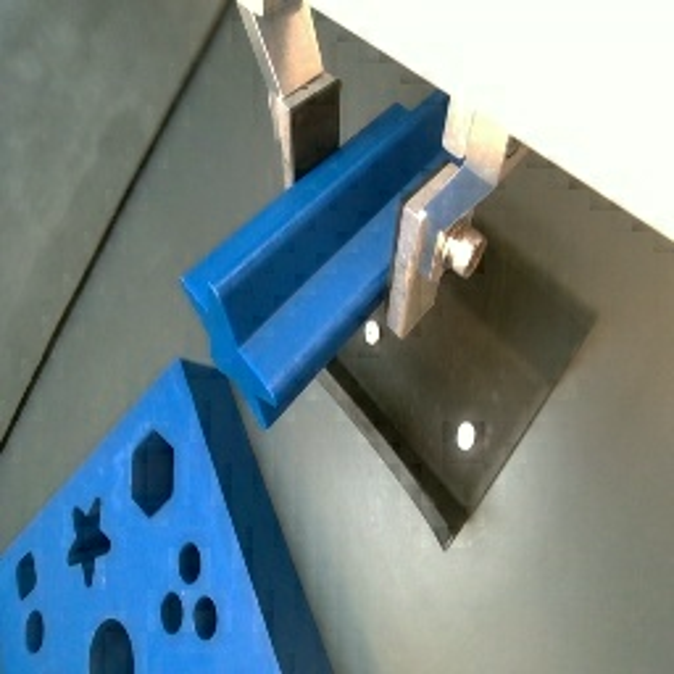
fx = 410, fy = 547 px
the point at x=40, y=196/the point at x=80, y=501 farther from lens ... The point at x=40, y=196
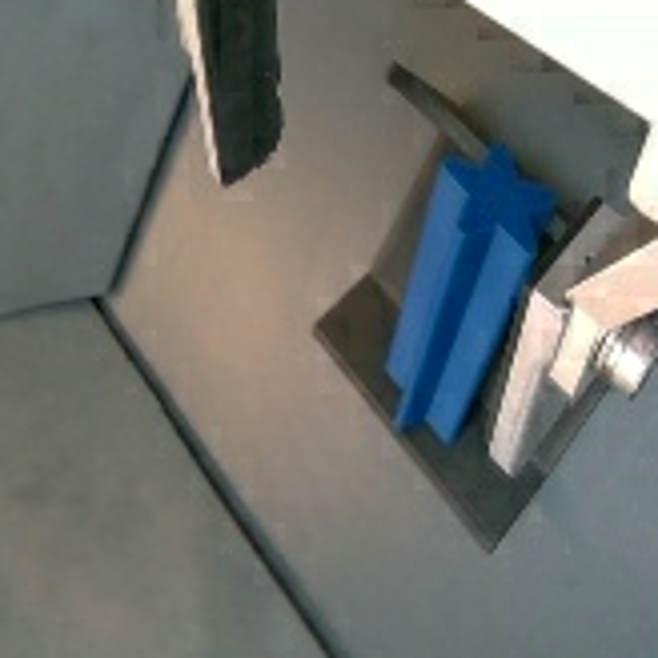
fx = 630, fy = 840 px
the point at x=459, y=647/the point at x=70, y=286 farther from lens ... The point at x=70, y=286
